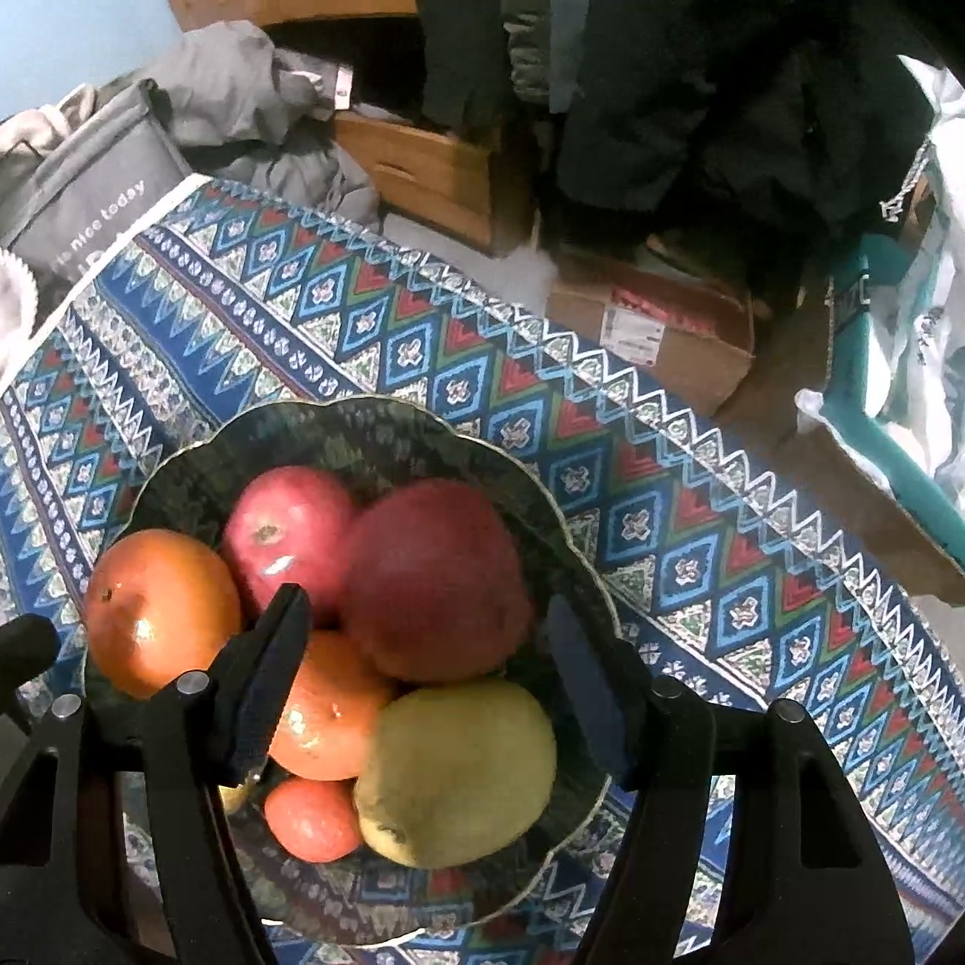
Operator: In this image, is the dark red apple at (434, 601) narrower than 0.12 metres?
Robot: yes
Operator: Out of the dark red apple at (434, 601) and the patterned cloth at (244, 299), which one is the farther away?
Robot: patterned cloth
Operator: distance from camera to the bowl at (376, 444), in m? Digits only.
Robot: 0.198
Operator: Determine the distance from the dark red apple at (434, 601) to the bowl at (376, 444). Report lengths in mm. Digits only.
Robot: 81
